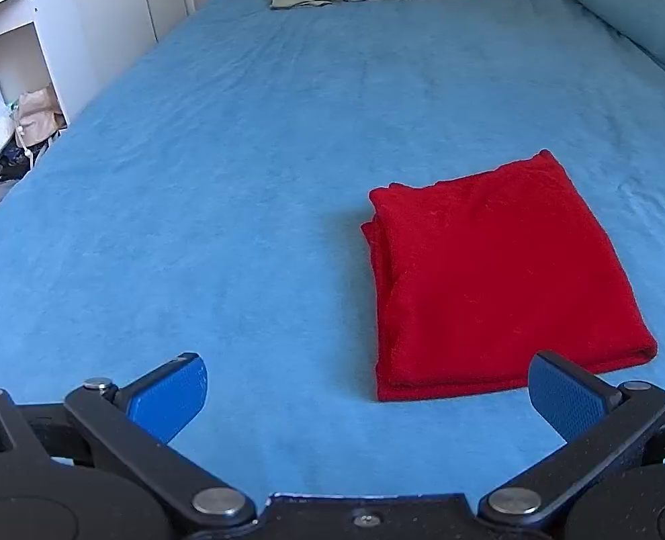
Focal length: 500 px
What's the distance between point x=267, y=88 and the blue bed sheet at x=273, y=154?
25.5 centimetres
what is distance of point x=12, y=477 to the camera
6.1 centimetres
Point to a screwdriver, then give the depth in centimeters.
I can't spot any screwdriver.
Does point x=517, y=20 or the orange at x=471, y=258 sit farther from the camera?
There isn't an orange in this view.
